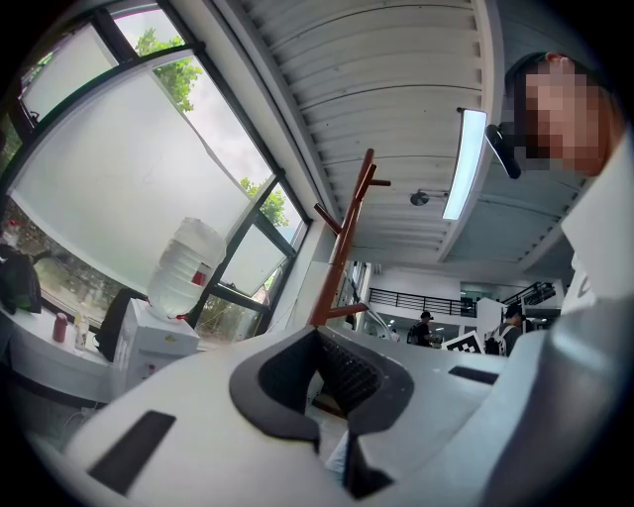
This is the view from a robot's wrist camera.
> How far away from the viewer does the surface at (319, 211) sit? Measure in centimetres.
Roughly 34 centimetres from the viewpoint.
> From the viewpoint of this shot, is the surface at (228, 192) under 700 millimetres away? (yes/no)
No.
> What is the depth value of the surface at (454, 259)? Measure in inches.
Its depth is about 90 inches.
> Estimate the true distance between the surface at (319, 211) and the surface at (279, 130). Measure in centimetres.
Around 152 centimetres.
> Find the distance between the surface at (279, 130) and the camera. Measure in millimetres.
It's roughly 1257 millimetres from the lens.
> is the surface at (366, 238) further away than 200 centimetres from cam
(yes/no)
Yes.
